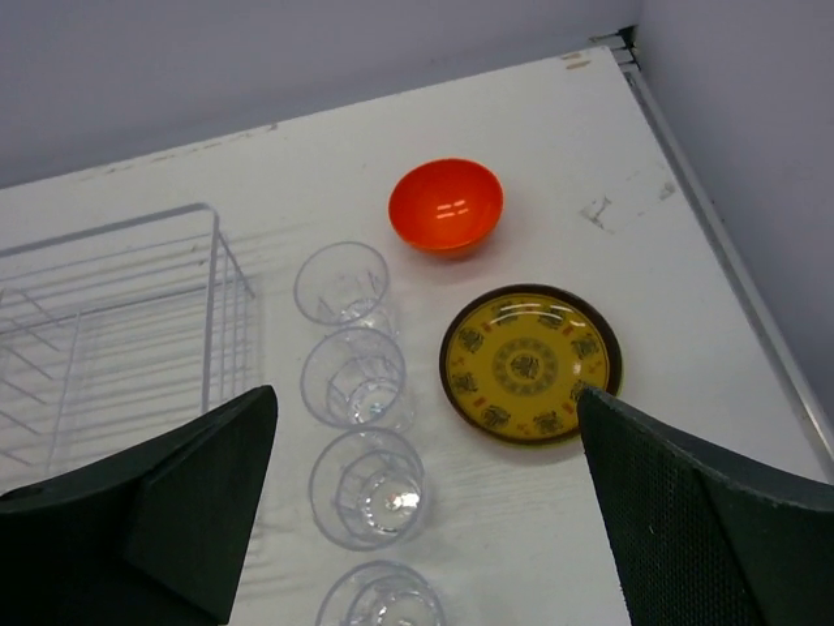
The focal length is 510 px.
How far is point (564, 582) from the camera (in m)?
0.383
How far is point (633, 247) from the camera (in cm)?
50.4
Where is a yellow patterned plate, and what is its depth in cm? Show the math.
Position in the image: (525, 346)
Opposite edges: (468, 420), (588, 304)
Size in pixels = sqrt((588 - 468)^2 + (420 - 304)^2) = 167 px
Actual size ≈ 14.6 cm
Depth = focal length * actual size / size in pixels = 510 * 14.6 / 167 = 44.6 cm
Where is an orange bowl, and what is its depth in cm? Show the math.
Position in the image: (447, 202)
Opposite edges: (388, 206), (502, 206)
Size in pixels = 502 - 388 = 114 px
Actual size ≈ 11.1 cm
Depth = focal length * actual size / size in pixels = 510 * 11.1 / 114 = 49.7 cm
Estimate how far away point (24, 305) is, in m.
0.594
